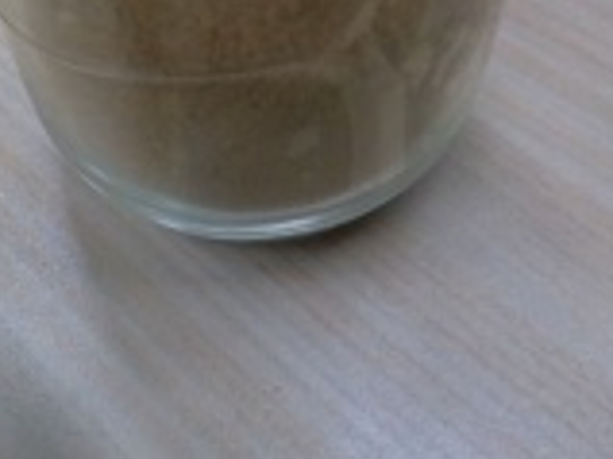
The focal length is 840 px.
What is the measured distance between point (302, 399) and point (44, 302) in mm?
33

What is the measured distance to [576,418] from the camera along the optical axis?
0.094 m

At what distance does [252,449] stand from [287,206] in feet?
0.089

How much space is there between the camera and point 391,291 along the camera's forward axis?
102 millimetres

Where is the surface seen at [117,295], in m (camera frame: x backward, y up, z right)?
(-0.100, -0.008, -0.023)

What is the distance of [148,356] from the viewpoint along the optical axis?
9.6 cm

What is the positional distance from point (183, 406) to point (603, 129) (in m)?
0.068

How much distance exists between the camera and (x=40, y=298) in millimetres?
100

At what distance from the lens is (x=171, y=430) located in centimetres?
9.1

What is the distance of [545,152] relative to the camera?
11.5 centimetres

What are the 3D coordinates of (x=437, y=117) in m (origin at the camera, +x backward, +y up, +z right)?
(-0.097, 0.012, 0.015)

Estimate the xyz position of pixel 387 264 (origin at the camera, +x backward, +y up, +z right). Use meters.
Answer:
(-0.104, -0.004, 0.010)

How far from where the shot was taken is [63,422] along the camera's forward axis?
0.091m

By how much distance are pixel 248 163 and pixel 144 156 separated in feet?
0.036

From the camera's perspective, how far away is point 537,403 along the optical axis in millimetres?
95

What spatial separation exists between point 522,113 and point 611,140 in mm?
12

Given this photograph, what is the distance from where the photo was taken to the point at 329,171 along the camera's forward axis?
0.090 meters
